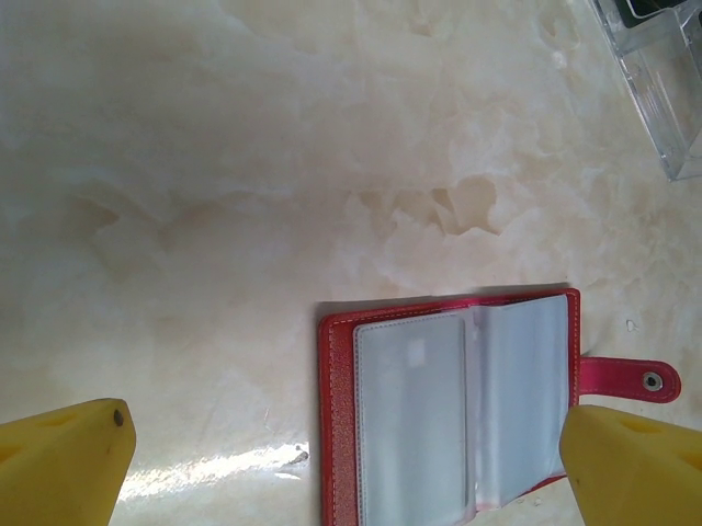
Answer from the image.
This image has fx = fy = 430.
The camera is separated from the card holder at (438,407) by 0.183 metres.
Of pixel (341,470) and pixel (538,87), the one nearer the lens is pixel (341,470).
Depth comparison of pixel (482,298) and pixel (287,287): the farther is pixel (482,298).
